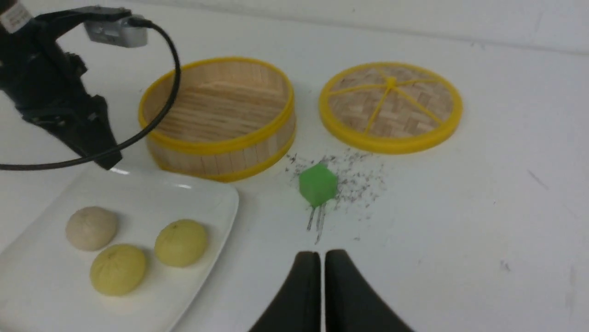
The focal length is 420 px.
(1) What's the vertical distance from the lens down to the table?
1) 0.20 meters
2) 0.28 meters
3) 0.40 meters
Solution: 3) 0.40 meters
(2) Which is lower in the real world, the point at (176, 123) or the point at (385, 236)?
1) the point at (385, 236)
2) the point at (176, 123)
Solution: 1) the point at (385, 236)
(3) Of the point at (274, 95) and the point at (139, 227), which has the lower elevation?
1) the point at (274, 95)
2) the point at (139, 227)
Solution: 2) the point at (139, 227)
